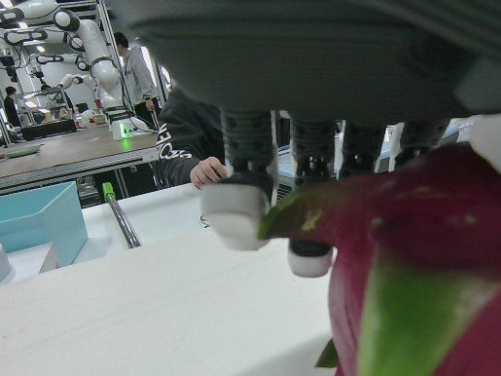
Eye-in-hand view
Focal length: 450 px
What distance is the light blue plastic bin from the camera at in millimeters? 649 mm
